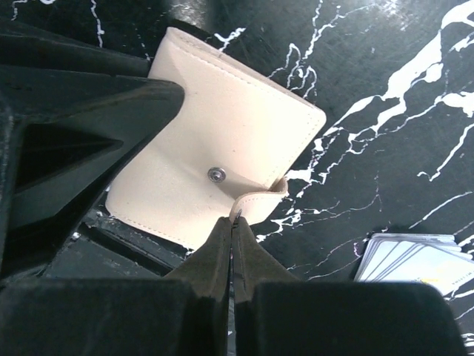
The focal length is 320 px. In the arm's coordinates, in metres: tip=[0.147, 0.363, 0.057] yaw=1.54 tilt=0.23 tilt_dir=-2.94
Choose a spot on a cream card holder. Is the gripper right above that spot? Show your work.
Cream card holder: at (204, 174)
Going straight down, the gripper lands at: (234, 193)
Gap right in the image ≈ -0.014 m
Gap up in the image ≈ 0.010 m
Image right, in the arm's axes = (cos(yaw), sin(yaw)) = (cos(1.54), sin(1.54)) = (0.031, 1.000)
Image up, in the arm's axes = (-sin(yaw), cos(yaw)) = (-1.000, 0.031)
Move = gap right × image right + gap up × image up = -0.014 × (0.031, 1.000) + 0.010 × (-1.000, 0.031) = (-0.010, -0.014) m
Goal = tip + move = (0.147, 0.363) + (-0.010, -0.014) = (0.137, 0.349) m
Distance to move = √((-0.010)² + (-0.014)²) = 0.017 m
Lined up (within 0.02 m)? 0.017 < 0.02, so yes
